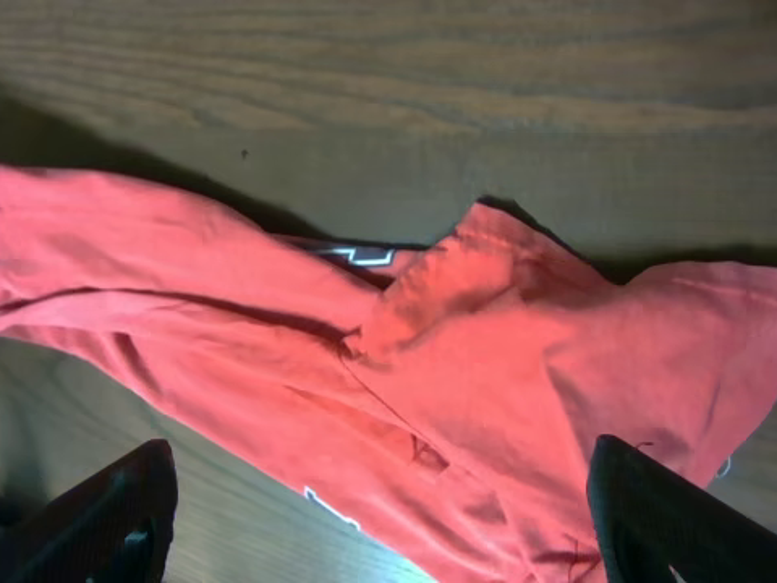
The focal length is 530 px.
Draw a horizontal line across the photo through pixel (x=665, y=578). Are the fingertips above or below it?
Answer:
The fingertips appear above pixel (x=665, y=578) in the photo.
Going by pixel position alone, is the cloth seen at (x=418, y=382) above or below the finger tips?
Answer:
In the photo, the cloth seen at (x=418, y=382) is above the finger tips.
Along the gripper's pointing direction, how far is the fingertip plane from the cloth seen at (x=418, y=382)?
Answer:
About 16.9 cm along the axis.
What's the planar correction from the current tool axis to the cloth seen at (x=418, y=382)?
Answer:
It's 2.1 cm to the right and 9.5 cm down.
